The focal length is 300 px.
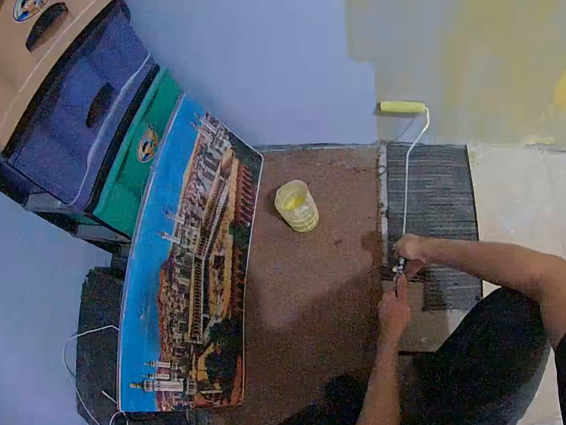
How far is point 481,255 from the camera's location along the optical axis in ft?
1.217

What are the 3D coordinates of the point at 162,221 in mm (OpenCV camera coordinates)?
(-268, 21, 620)

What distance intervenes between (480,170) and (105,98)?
994 millimetres

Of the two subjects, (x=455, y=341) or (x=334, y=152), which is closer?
(x=455, y=341)

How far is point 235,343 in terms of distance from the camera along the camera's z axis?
718 mm

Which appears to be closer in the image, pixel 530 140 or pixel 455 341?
pixel 455 341

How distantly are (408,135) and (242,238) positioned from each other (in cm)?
56.3

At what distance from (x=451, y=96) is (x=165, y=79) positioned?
30.12 inches

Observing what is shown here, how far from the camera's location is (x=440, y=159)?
791 mm

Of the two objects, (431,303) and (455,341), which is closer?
(455,341)

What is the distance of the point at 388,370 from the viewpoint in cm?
45.9

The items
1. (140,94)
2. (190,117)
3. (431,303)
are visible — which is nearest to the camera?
(140,94)

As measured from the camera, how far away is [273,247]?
83.7cm

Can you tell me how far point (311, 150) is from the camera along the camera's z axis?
925 mm

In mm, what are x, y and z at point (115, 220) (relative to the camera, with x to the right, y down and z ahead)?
(-346, 18, 537)

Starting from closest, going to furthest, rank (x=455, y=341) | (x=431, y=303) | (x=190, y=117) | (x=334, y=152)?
(x=455, y=341)
(x=431, y=303)
(x=190, y=117)
(x=334, y=152)

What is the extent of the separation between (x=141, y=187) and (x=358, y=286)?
0.573 meters

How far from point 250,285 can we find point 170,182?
34.8 cm

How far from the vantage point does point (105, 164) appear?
0.528m

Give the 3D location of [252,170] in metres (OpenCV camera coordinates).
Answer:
(-0.098, -0.130, 0.929)

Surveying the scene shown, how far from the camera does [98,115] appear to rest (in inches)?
19.45

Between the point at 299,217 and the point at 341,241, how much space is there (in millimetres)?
144

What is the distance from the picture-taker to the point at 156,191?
619mm
